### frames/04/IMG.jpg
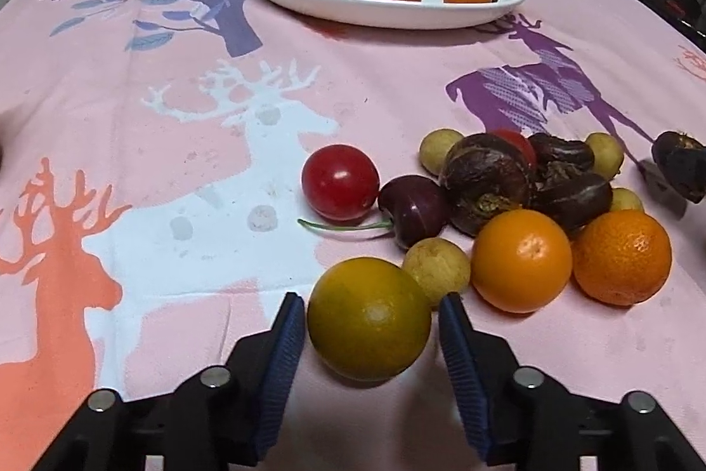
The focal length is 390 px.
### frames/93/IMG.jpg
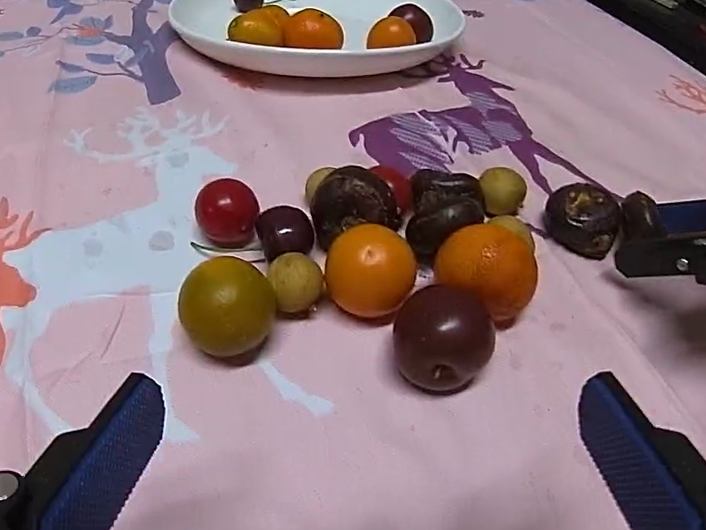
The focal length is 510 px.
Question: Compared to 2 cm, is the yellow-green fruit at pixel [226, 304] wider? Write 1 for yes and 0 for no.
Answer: 1

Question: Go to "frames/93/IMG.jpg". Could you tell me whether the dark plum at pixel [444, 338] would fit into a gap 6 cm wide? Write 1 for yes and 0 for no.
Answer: 1

